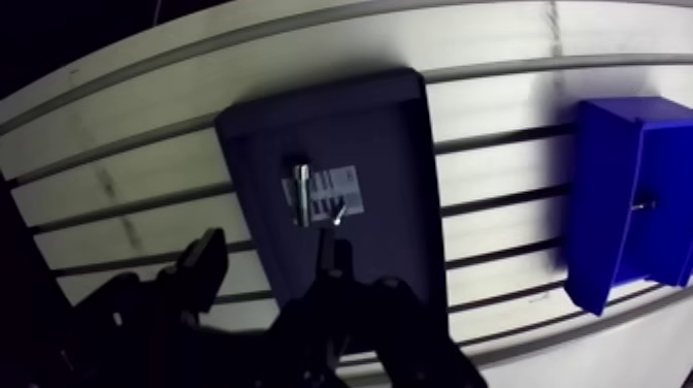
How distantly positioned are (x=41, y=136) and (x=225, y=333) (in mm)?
277

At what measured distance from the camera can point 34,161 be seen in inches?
10.23

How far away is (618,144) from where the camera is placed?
20.4 centimetres

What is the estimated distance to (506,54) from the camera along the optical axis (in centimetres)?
23.2

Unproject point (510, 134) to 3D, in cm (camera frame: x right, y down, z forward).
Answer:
(12.3, -5.1, 26.7)

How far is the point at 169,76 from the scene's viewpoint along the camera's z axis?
237 mm

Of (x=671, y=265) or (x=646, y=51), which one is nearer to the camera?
(x=646, y=51)

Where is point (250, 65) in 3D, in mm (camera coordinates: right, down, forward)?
(-59, -89, 236)

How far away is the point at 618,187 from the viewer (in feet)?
0.693

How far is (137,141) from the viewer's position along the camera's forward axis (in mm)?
265

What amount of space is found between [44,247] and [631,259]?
55.2 centimetres

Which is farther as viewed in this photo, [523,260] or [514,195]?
[523,260]

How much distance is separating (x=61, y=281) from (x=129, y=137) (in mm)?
184

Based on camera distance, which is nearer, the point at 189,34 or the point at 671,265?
the point at 189,34

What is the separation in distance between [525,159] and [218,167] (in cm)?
22.1

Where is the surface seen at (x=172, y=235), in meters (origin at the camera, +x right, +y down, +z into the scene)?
(-0.135, 0.025, 0.293)

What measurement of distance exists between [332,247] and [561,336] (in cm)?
32.8

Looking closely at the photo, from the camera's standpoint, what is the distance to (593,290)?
0.252 meters

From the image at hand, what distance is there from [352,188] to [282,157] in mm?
51

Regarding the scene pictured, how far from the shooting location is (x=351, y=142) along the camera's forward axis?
0.255 metres

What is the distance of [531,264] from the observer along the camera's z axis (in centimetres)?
31.0
